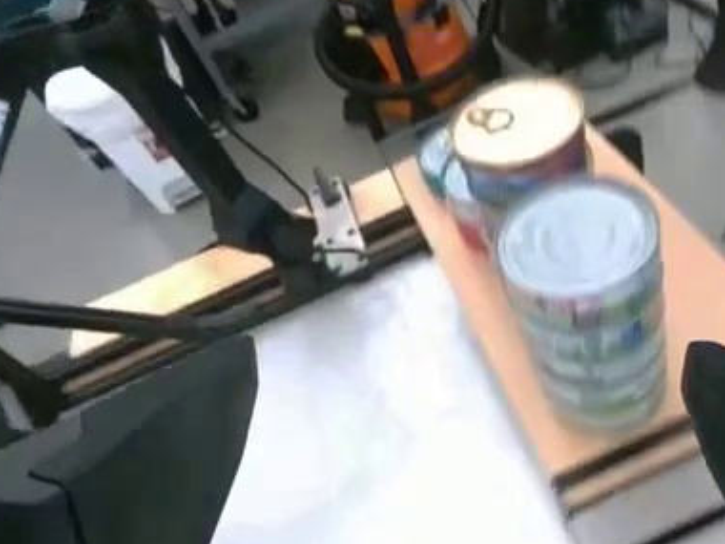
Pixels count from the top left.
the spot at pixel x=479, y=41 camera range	7.2 ft
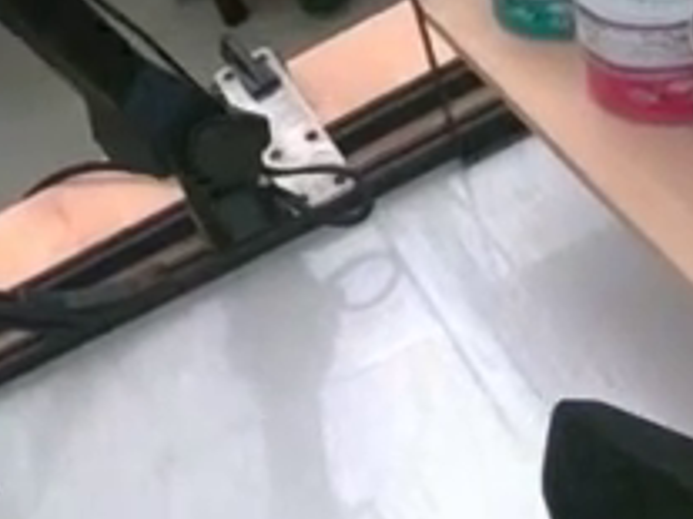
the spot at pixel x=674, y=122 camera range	1.8 ft
